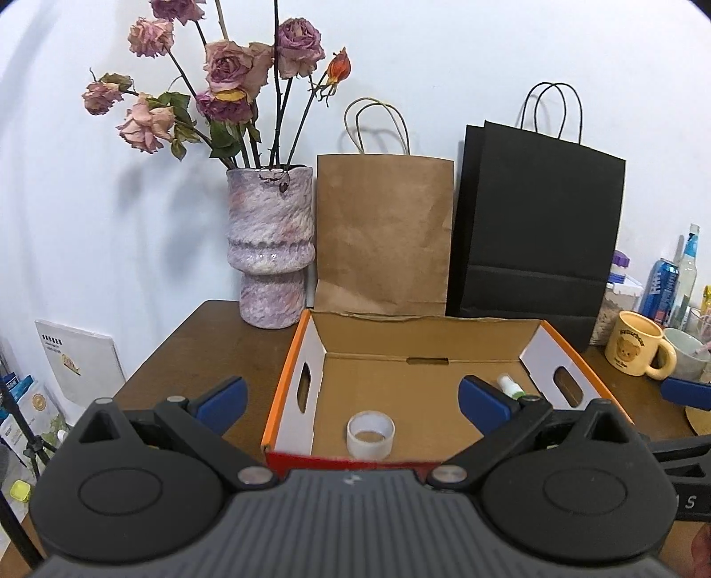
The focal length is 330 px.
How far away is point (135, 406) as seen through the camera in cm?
31.6

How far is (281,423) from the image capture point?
0.810ft

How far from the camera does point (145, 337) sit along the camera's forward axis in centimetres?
68.9

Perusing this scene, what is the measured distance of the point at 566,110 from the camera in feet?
1.414

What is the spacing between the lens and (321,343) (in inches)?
17.23

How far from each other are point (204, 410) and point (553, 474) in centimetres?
10.3

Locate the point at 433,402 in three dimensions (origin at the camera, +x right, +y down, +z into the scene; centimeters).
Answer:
(9.4, 12.5, 37.0)

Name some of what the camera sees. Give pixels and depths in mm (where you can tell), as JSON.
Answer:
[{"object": "black paper bag", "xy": [540, 231], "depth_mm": 416}, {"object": "brown paper bag", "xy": [383, 235], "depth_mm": 486}, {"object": "white tape roll", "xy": [370, 435]}, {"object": "open cardboard box", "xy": [293, 377], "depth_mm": 303}]

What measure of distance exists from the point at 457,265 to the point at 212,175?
0.449 meters

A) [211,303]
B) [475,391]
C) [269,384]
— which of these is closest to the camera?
[475,391]

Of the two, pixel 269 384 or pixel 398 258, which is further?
pixel 398 258

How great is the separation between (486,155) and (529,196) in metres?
0.084

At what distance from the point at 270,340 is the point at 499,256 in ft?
1.164

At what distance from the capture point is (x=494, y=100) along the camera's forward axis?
44.3 centimetres

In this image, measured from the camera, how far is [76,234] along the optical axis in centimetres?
59.4

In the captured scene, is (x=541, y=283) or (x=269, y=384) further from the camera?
(x=541, y=283)

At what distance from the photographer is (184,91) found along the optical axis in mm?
455

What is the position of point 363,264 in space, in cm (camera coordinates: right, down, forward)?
(1.5, -4.9, 50.5)
